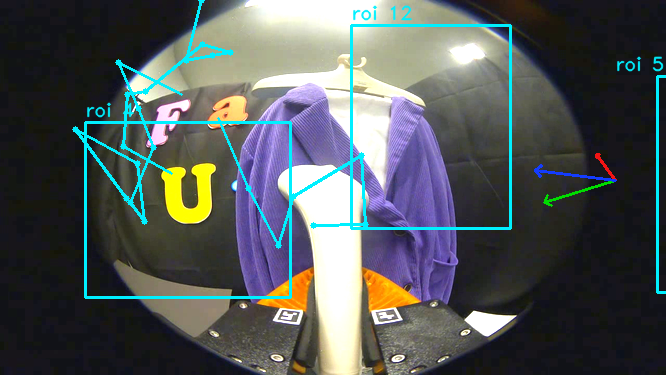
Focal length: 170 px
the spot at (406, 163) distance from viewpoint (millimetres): 240
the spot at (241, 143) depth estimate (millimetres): 694
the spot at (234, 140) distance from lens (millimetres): 681
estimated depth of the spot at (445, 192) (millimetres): 279
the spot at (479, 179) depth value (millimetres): 503
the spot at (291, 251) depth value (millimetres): 189
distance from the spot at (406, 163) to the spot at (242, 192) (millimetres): 238
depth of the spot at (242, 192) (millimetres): 200
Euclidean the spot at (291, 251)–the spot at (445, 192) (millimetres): 288
